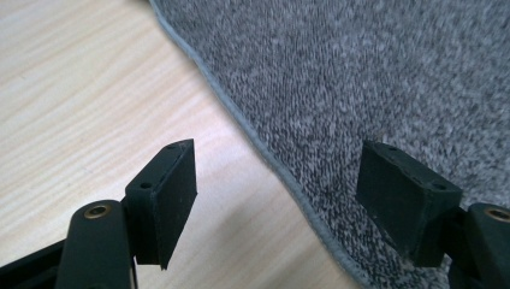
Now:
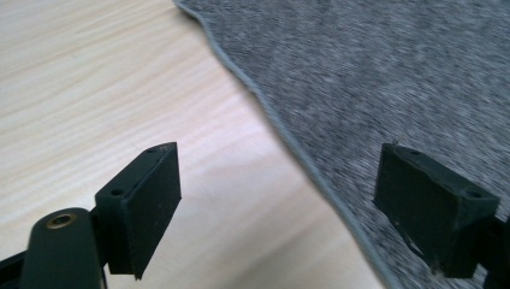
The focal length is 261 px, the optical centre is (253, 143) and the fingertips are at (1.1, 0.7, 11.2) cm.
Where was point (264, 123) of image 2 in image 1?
[226, 125]
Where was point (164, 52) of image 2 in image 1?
[117, 60]
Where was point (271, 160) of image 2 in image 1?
[234, 168]
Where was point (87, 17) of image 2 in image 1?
[38, 33]
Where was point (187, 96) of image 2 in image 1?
[141, 106]
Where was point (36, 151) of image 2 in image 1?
out of view
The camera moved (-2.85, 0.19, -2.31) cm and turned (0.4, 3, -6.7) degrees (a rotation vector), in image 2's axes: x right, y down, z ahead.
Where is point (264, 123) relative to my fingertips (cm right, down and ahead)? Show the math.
In image 1: (226, 125)
Lens distortion: small
Without the rotation = (226, 125) rotated by (-0.4, -3, 6.7) degrees = (214, 123)
Shift in x = 214 − 264 = -50 px
Pixels from centre = 214 − 253 = -39 px
Depth = (focal length × move right − pixels from centre × move ahead) / shift = (261 × (-2.85) − (-39) × (-2.31)) / (-50) = (-743.85 − 90.09) / (-50) = -833.94 / (-50) = 16.7 cm
Right of the camera = (x − centre x) × depth / focal length = (264 − 253) × 16.7 / 261 = 0.7 cm
Down from the camera = (y − centre y) × depth / focal length = (123 − 143) × 16.7 / 261 = -1.3 cm
From the fingertips = (right, down, depth) − fingertips = (0.7, -1.3, 16.7) − (1.1, 0.7, 11.2) = (-0.4, -2.0, 5.5) cm
Between the fingers? no
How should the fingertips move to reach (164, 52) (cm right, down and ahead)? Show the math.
In image 1: (117, 60)
Lens distortion: small
Without the rotation = (117, 60) rotated by (-0.4, -3, 6.7) degrees = (110, 43)
Shift in x = 110 − 164 = -54 px
Pixels from centre = 110 − 253 = -143 px
Depth = (focal length × move right − pixels from centre × move ahead) / shift = (261 × (-2.85) − (-143) × (-2.31)) / (-54) = (-743.85 − 330.33) / (-54) = -1074.18 / (-54) = 19.9 cm
Right of the camera = (x − centre x) × depth / focal length = (164 − 253) × 19.9 / 261 = -6.8 cm
Down from the camera = (y − centre y) × depth / focal length = (52 − 143) × 19.9 / 261 = -6.9 cm
From the fingertips = (right, down, depth) − fingertips = (-6.8, -6.9, 19.9) − (1.1, 0.7, 11.2) = (-7.9, -7.6, 8.7) cm
Between the fingers? no
